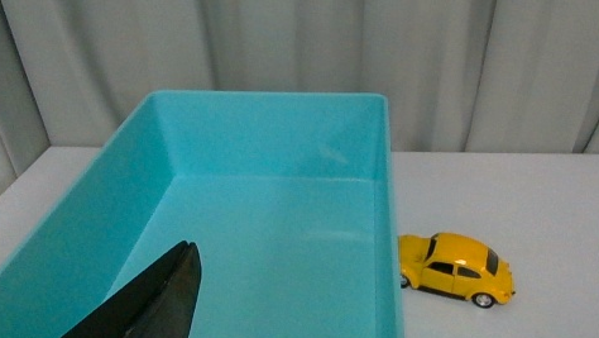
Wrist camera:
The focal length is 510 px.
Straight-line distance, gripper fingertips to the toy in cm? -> Looks like 31.7 cm.
